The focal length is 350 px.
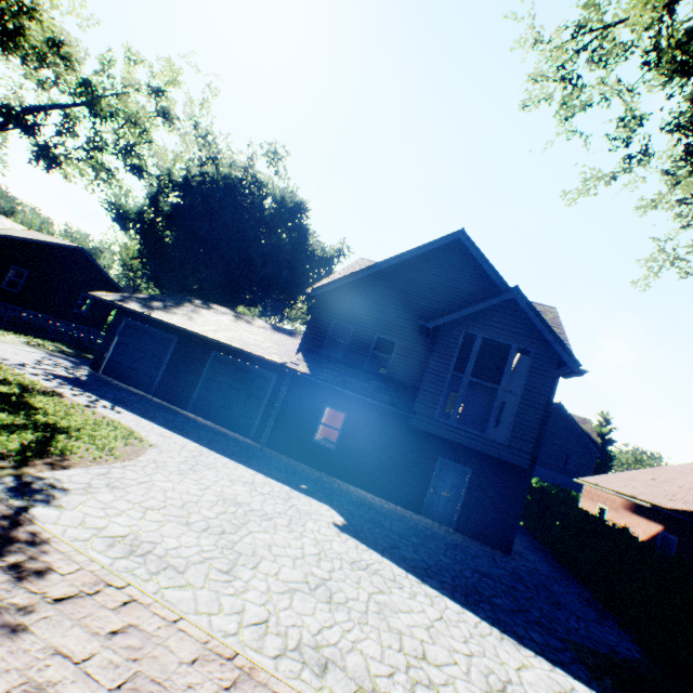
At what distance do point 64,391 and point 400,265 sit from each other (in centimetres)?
1334

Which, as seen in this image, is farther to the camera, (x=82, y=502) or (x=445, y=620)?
(x=445, y=620)

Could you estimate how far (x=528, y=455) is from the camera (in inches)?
455

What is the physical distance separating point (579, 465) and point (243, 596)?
147 ft

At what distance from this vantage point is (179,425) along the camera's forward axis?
12.9m

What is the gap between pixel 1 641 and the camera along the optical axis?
304 cm

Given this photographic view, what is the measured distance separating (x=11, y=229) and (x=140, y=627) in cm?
3227

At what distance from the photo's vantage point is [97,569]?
4.37 meters

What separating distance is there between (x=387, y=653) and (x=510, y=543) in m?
9.31

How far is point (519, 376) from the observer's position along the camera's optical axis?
18.3 meters

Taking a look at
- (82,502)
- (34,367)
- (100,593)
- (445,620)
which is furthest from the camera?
(34,367)

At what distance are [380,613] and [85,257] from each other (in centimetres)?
3187

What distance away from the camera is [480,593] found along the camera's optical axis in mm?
7938

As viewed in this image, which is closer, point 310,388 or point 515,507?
point 515,507

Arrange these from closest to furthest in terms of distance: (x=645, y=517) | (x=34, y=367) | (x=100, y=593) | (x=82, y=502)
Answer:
(x=100, y=593)
(x=82, y=502)
(x=34, y=367)
(x=645, y=517)

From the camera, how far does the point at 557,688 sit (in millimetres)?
5477

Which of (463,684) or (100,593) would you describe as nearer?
(100,593)

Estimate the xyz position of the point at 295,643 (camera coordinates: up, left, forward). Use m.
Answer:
(-3.74, 0.65, 4.36)

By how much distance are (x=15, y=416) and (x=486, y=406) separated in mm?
22297

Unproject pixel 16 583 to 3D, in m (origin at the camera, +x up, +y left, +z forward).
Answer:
(-2.53, 3.52, 3.70)

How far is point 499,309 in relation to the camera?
42.0ft

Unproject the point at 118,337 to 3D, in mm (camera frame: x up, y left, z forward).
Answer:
(462, 11450, 17406)

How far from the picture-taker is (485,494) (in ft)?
41.3
